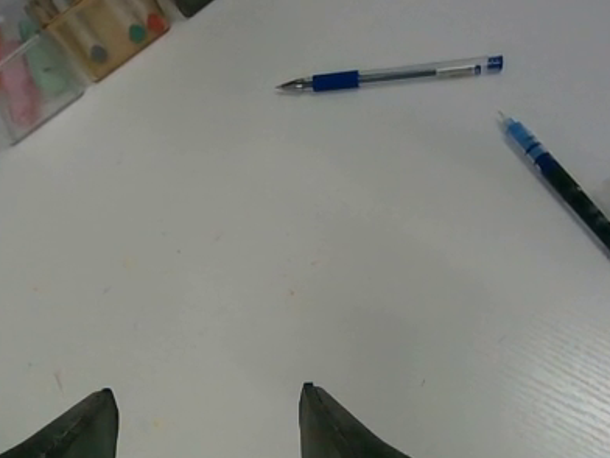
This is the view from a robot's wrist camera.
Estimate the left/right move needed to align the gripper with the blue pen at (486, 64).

Right: 15.8 centimeters.

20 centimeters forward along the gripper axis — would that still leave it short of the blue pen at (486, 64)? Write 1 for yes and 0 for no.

1

